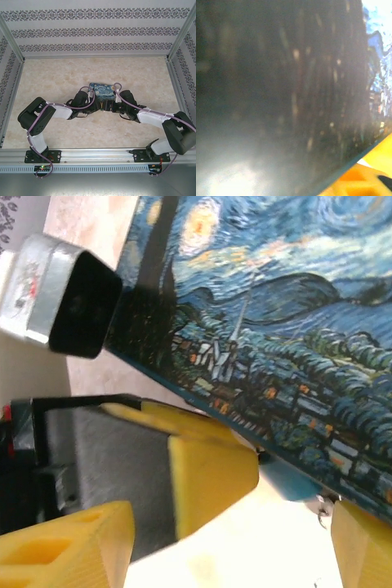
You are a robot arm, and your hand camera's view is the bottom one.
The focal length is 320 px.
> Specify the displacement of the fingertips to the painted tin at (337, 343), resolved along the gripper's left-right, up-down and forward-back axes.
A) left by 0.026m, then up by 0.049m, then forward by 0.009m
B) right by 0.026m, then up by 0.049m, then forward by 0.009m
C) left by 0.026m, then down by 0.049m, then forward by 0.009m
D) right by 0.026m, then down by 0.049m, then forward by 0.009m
B
